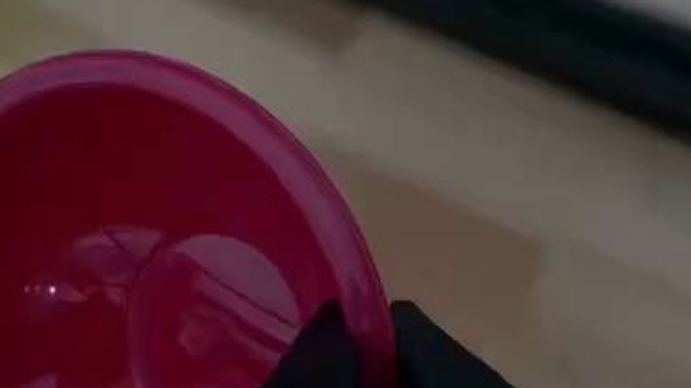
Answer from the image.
camera to the spot at (653, 163) distance pls
Use mm. A rough figure will do.

151 millimetres

How distant is the spot at (322, 383) from the spot at (344, 235)? Use mm. A rough figure will do.

26 millimetres

Checking: how far is the spot at (218, 26) from my camera right now? Use mm. A rough figure will do.

194 millimetres

